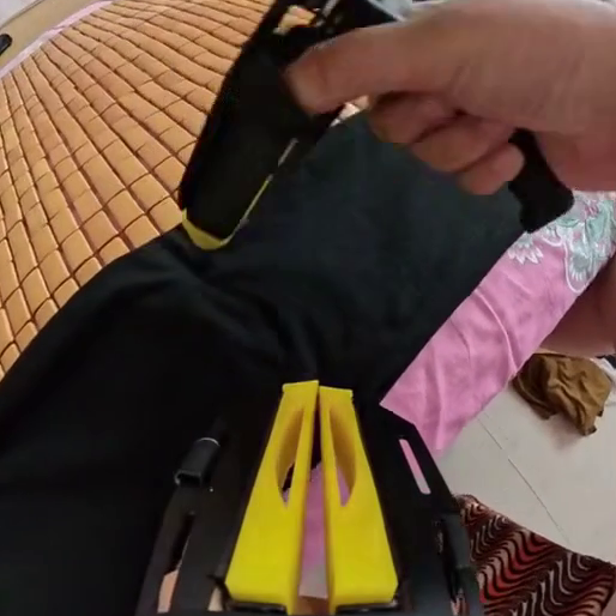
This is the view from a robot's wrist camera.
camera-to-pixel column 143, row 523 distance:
17.2 cm
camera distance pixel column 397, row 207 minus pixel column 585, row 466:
-40.8 cm
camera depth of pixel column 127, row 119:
33.2 cm
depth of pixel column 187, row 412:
19.9 cm
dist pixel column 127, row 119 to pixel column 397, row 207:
31.9 cm
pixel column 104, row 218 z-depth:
27.1 cm
